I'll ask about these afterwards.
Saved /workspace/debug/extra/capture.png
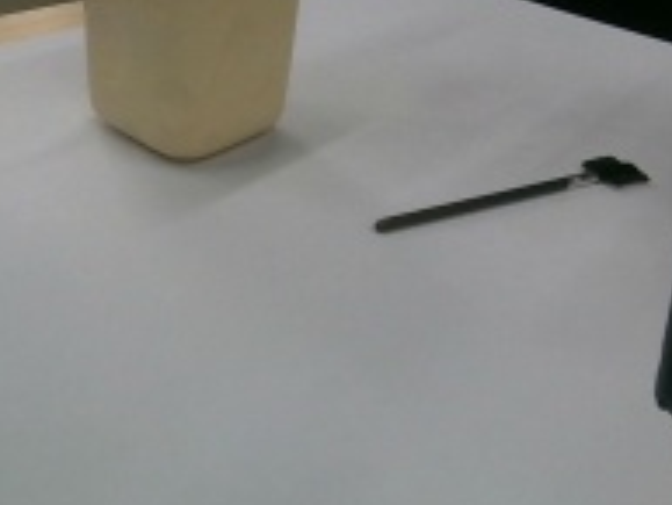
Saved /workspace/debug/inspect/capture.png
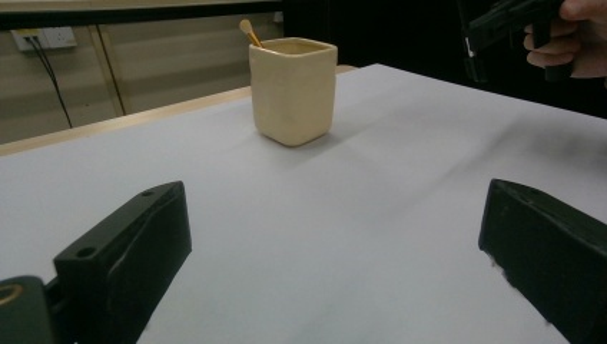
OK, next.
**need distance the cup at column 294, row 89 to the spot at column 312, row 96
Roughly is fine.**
28 mm

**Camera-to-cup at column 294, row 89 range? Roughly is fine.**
334 mm

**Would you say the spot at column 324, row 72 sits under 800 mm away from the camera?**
yes

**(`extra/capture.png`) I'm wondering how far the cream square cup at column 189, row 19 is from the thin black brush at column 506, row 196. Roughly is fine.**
171 mm

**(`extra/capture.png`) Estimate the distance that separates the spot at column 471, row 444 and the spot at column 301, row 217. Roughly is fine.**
131 mm

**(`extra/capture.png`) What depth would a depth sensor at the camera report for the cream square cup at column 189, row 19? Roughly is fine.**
312 mm

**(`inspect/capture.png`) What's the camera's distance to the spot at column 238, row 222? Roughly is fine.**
268 mm

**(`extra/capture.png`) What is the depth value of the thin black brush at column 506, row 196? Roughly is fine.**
375 mm

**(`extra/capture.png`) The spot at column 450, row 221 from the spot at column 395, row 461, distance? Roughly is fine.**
145 mm

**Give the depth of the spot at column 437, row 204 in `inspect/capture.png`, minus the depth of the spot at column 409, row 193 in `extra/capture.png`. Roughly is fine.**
-73 mm

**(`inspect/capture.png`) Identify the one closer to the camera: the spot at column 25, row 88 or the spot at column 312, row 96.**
the spot at column 312, row 96

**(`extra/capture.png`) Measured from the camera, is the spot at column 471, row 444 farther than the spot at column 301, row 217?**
no

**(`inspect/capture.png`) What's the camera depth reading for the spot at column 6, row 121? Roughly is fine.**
1107 mm

